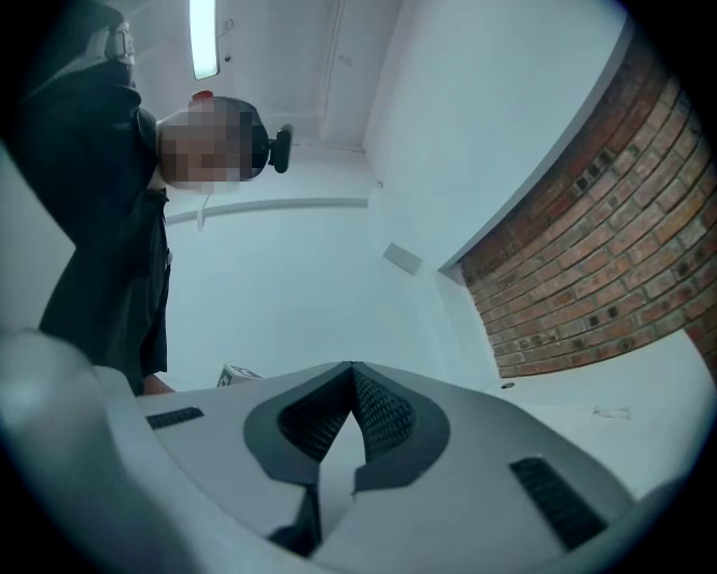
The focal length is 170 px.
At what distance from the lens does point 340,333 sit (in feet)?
2.566

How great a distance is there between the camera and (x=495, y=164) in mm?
456

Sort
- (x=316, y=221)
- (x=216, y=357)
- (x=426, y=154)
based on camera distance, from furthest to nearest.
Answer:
1. (x=316, y=221)
2. (x=426, y=154)
3. (x=216, y=357)

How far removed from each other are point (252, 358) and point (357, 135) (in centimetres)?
211.2

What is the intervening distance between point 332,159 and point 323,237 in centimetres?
92.3

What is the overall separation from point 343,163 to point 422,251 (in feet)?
3.732

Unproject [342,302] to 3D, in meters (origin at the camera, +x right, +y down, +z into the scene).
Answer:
(-0.073, 0.106, 0.860)

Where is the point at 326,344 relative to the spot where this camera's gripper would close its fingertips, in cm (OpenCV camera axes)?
(-13.1, 23.8, 63.7)

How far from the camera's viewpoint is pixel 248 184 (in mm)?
1061

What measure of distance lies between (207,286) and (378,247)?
40.46 inches

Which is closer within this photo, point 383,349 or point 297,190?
point 383,349

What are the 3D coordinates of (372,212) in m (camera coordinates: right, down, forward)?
(0.112, -0.482, 1.129)

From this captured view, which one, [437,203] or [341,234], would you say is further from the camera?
[341,234]

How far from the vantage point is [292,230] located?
3.304 ft

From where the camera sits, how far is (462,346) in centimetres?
70.3

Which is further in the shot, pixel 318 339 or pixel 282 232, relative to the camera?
pixel 282 232

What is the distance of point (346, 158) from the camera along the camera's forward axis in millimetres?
1421

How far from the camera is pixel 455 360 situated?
694 millimetres

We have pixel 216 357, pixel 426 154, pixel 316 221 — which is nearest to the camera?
pixel 216 357

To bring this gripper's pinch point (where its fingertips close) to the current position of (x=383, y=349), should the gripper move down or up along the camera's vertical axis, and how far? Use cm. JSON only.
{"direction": "down", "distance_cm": 27.7}

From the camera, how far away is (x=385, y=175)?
1234 mm

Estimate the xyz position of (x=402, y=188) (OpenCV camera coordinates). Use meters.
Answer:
(0.321, -0.643, 1.067)

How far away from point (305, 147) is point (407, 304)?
174.8 centimetres

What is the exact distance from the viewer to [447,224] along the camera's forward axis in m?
0.766

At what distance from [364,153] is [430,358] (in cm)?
191.5

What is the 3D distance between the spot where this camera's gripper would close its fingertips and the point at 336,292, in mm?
781

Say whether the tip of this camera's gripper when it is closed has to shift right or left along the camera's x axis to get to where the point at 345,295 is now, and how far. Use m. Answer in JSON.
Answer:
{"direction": "left", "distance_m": 0.050}
